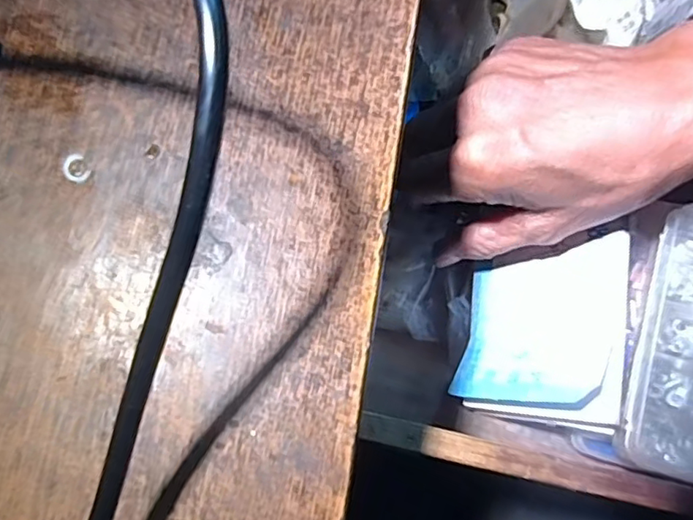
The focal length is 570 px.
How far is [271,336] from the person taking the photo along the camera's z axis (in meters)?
0.17

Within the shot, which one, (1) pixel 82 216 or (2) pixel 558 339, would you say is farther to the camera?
(2) pixel 558 339

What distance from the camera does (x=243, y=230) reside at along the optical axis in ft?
0.57

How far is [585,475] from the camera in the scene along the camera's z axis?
24.1cm

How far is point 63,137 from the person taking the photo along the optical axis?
17.8cm

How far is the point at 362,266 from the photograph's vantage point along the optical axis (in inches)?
6.80

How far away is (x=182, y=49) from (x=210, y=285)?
80 millimetres

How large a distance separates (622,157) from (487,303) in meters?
0.10

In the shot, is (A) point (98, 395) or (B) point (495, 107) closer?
(A) point (98, 395)

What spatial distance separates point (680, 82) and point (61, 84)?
0.758 ft

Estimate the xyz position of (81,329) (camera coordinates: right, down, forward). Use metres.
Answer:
(-0.079, 0.021, 0.162)

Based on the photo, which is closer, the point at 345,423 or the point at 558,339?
the point at 345,423

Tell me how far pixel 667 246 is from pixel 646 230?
0.02m

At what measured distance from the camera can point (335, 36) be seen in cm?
19.1

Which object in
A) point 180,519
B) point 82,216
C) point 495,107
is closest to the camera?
point 180,519

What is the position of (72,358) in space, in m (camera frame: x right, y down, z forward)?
(-0.081, 0.029, 0.160)

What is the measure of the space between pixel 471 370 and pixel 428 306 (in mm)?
44

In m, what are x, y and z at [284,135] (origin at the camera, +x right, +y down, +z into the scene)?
(-0.020, -0.039, 0.182)

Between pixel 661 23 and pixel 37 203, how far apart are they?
316 millimetres

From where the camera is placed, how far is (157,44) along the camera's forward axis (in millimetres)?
188

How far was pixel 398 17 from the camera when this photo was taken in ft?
0.64

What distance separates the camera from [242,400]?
16.0 cm

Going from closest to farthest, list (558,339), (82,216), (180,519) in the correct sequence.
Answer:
(180,519) → (82,216) → (558,339)
